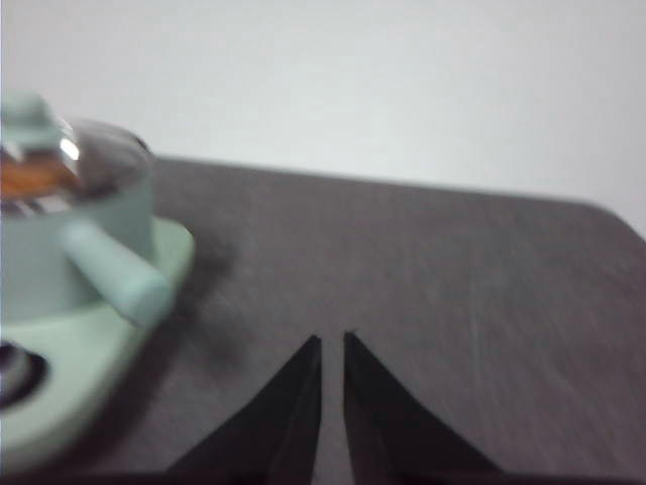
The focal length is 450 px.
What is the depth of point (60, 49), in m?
0.672
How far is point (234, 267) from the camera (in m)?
0.476
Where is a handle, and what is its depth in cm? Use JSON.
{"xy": [133, 287], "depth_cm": 24.1}
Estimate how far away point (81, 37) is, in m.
0.663
